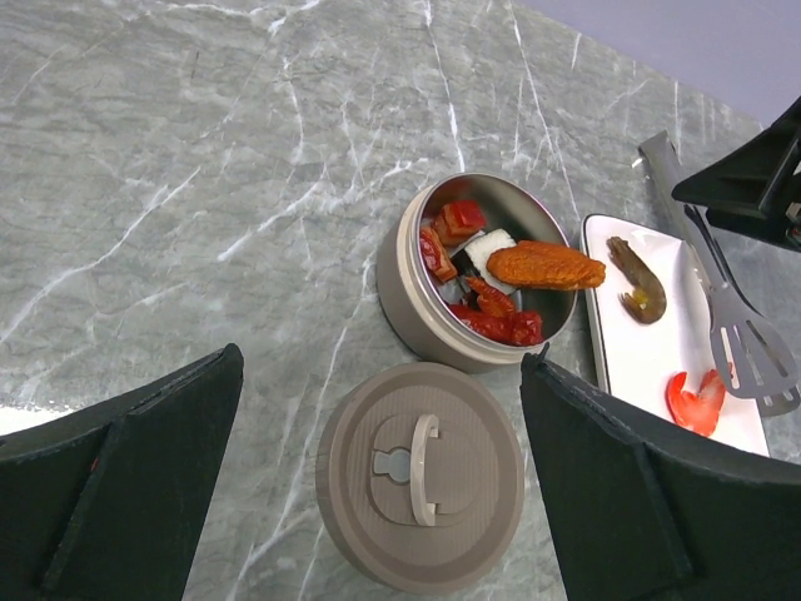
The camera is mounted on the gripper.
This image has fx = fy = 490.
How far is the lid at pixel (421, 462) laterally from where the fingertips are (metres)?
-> right by 0.016 metres
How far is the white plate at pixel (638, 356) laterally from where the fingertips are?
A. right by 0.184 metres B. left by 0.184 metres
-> A.
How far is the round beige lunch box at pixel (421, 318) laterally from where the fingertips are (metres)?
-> right by 0.017 metres
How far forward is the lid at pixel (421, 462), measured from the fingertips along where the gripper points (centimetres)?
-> 0.8 centimetres
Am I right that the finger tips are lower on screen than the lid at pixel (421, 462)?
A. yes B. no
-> B.
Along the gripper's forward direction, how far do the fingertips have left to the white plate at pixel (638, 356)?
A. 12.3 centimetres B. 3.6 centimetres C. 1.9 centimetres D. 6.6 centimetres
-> A.
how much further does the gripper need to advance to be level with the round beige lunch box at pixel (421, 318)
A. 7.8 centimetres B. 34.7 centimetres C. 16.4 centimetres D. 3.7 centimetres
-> A.
